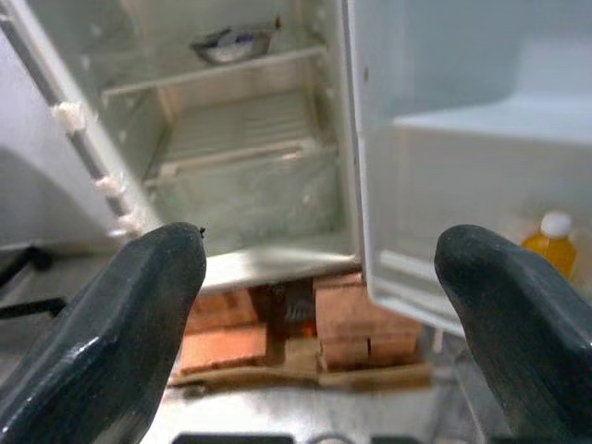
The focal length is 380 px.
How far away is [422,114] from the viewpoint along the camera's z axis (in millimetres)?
442

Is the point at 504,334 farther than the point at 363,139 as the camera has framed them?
No

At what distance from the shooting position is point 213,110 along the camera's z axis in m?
0.89

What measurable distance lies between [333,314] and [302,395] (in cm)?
22.9

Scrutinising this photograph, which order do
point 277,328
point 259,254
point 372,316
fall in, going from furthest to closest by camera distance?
point 277,328, point 259,254, point 372,316

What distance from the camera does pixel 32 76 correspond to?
52.1 centimetres

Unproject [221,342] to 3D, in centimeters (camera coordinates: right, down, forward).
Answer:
(-18.2, 29.4, 91.6)

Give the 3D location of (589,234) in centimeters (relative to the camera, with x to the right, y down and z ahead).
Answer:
(35.2, 1.4, 44.5)

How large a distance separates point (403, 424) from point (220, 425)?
40.1 cm

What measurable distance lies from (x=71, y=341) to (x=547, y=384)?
0.08 meters

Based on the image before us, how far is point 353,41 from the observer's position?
389 millimetres

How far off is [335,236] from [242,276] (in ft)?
0.75

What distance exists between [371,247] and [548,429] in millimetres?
528

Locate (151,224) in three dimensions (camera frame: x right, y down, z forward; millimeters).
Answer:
(-289, 4, 748)

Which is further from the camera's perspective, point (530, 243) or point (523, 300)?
point (530, 243)

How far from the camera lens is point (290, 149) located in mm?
725

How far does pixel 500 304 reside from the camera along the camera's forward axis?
0.243ft

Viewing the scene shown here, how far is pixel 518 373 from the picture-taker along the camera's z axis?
7.0 cm

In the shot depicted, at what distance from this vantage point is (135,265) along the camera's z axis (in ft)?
0.23

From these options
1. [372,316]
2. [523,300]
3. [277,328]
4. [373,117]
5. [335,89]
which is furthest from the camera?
[277,328]

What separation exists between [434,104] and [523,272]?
422mm

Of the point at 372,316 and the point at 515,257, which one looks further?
the point at 372,316

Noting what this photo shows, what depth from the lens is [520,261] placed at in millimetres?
73
